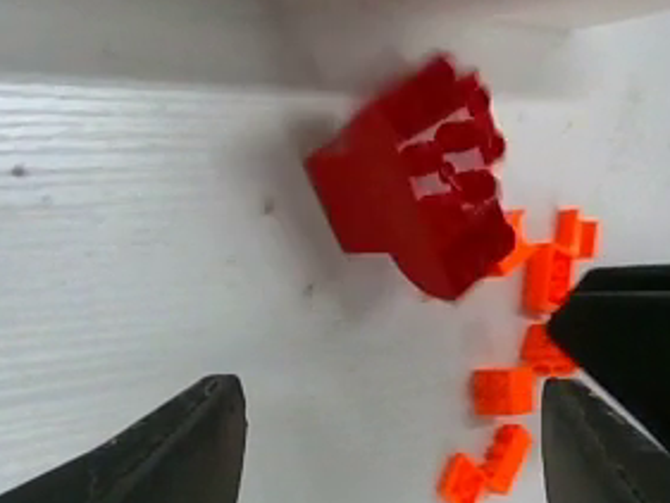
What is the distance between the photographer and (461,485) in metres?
0.301

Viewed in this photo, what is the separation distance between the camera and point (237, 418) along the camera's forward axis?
0.148 meters

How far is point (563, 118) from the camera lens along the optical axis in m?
0.367

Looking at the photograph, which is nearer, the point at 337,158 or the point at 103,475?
the point at 103,475

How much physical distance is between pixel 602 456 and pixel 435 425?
7.82 inches

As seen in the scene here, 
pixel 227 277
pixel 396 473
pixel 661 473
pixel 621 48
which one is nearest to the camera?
pixel 661 473

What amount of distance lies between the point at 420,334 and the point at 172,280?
92mm

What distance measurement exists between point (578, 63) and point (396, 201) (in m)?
0.167

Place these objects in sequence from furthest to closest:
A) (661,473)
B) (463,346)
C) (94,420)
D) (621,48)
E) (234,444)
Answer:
(621,48)
(463,346)
(94,420)
(234,444)
(661,473)

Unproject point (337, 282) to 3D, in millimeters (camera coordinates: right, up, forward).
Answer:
(1, -9, 277)

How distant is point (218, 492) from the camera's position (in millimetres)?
133

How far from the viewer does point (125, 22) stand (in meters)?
0.237

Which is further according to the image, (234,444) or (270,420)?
(270,420)

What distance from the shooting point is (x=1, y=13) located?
0.216m

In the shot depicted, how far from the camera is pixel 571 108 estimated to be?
0.372m

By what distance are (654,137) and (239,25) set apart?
234 mm

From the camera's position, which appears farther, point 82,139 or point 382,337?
point 382,337

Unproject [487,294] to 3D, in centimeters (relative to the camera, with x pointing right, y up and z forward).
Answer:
(5.4, -1.5, 32.4)

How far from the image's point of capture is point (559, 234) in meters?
0.356

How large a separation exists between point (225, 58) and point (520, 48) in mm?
139

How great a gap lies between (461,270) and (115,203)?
94 millimetres

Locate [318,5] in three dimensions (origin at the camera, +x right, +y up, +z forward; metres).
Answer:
(-0.004, 0.071, 0.277)

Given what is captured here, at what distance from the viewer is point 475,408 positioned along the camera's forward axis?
314mm
